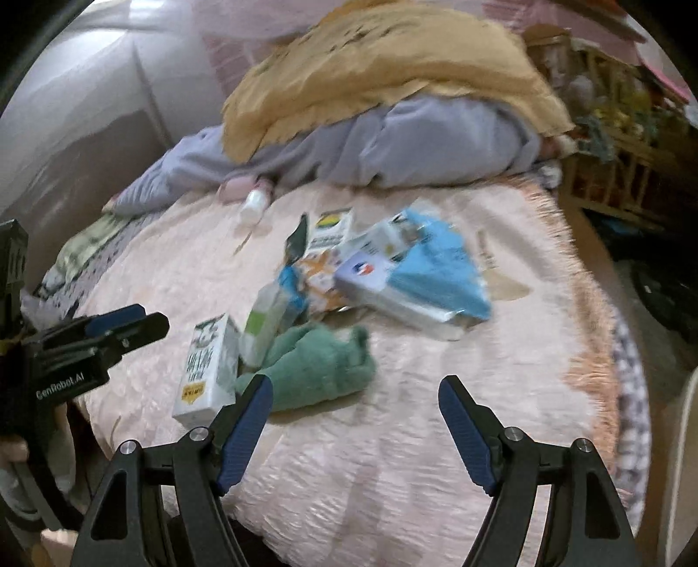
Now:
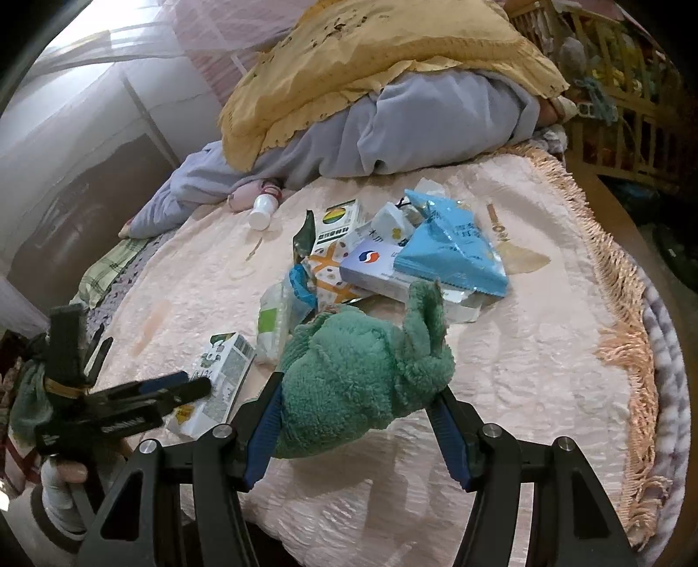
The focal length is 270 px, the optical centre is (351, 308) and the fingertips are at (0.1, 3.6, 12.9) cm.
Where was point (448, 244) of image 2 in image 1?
[438, 266]
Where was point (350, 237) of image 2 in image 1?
[345, 246]
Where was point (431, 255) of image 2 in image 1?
[422, 275]
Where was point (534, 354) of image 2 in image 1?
[510, 374]
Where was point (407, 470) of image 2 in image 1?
[391, 471]
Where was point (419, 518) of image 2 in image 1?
[402, 515]
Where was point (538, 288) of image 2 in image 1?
[518, 316]
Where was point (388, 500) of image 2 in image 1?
[373, 498]
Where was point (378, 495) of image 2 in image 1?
[363, 493]
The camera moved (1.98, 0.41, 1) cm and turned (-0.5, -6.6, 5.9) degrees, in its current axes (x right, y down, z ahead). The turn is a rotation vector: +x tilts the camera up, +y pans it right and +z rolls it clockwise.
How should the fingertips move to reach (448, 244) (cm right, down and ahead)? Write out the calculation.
In image 1: (438, 266)
Lens distortion: small
Corrected for the turn = (438, 266) rotated by (0.5, 6.6, -5.9) degrees = (469, 251)
Shift in x = 469 - 448 = 21 px
Pixels from centre = 469 - 351 = 118 px
Depth = (focal length * move right - pixels from centre * move ahead) / shift = (270 * 1.98 - 118 * 1) / 21 = (534.6 - 118) / 21 = 416.6 / 21 = 19.8 cm
Right of the camera ~ 7.6 cm
Down from the camera ~ -5.1 cm
From the fingertips = (right, down, depth) - fingertips = (7.6, -5.1, 19.8) - (0.1, 3.6, 12.9) = (7.5, -8.7, 6.9) cm
Would closing now pinch that exact spot? no
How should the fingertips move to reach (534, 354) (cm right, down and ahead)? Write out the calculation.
In image 1: (510, 374)
Lens distortion: too large to triangulate
Estimated depth ~ 14.1 cm
Right of the camera ~ 11.6 cm
Down from the camera ~ 2.9 cm
From the fingertips = (right, down, depth) - fingertips = (11.6, 2.9, 14.1) - (0.1, 3.6, 12.9) = (11.5, -0.7, 1.2) cm
Would closing now pinch that exact spot? no
